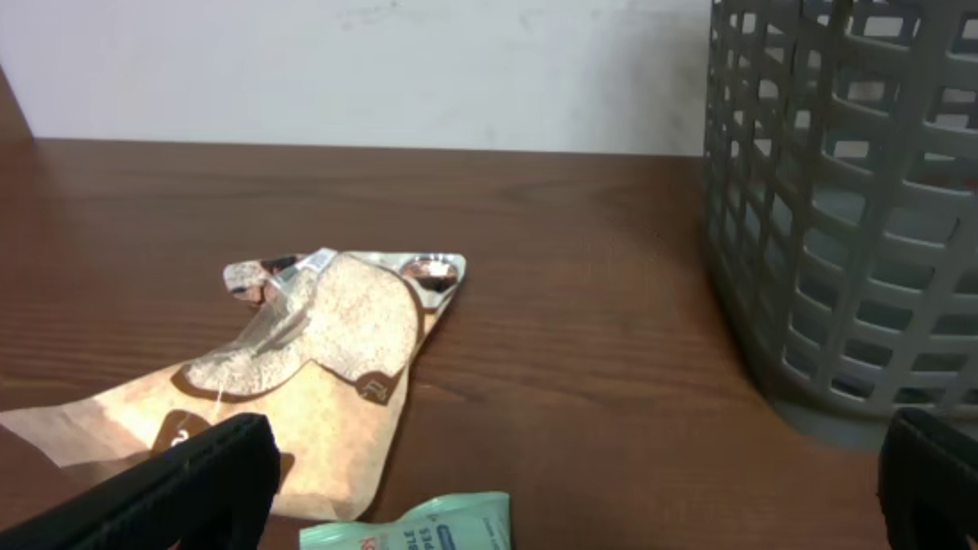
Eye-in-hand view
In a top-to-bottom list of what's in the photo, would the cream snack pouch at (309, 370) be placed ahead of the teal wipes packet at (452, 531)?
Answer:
yes
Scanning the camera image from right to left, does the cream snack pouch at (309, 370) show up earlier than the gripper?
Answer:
no
